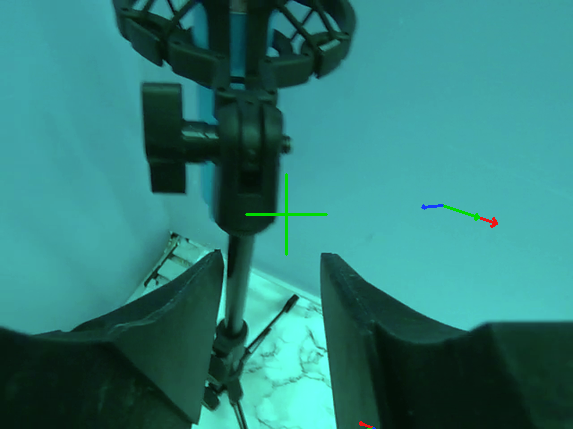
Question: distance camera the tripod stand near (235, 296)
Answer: 16.5 cm

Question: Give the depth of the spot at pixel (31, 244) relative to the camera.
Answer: 22.7 cm

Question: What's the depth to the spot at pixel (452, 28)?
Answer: 16.8 cm

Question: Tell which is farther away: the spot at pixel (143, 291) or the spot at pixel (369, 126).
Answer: The spot at pixel (143, 291)

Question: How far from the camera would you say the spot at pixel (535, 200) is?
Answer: 21.7 cm

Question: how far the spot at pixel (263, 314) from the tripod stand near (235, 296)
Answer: 22.2 cm

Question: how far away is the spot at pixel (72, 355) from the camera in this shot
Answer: 4.5 cm

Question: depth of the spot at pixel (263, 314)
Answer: 37.6 cm

